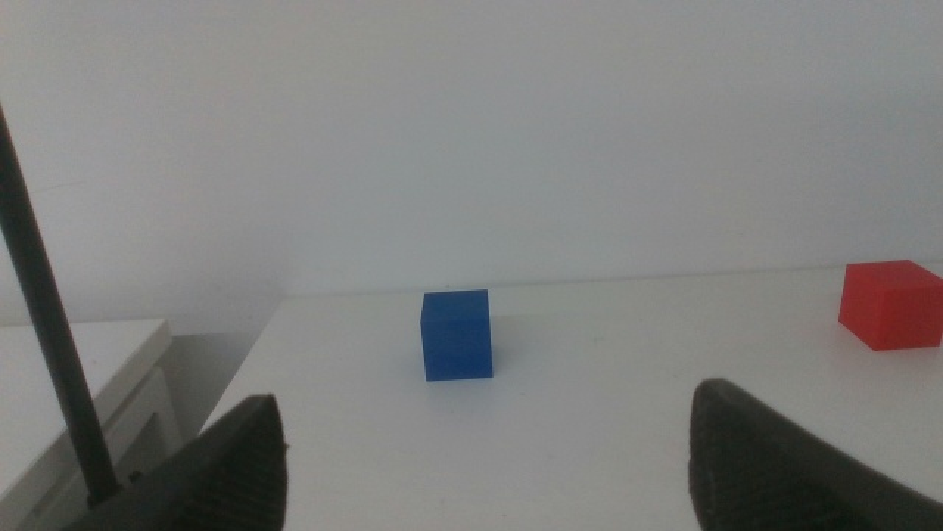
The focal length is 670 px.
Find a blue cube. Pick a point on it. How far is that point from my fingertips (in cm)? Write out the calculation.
Where the fingertips would meet: at (493, 439), depth ≈ 11.9 cm
Blue cube: at (458, 335), depth ≈ 49.4 cm
Ahead = object depth - fingertip depth = 49.4 - 11.9 = 37.5 cm
Right of the fingertips ≈ -1.3 cm
Down from the fingertips ≈ 2.1 cm
Straight-line distance = √(ahead² + right² + down²) = √(37.5² + (-1.3)² + 2.1²) = 37.6 cm
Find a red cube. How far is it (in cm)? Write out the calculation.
Location: (892, 304)
Edges: (890, 261), (890, 350)
Size in the image = 350 - 261 = 89 px
Real size ≈ 6.8 cm
Distance from the camera = focal length × real size / size in the image = 670 × 6.8 / 89 = 51.2 cm
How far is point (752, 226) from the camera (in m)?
0.636
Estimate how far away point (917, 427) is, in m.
0.418
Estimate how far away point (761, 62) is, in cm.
58.0
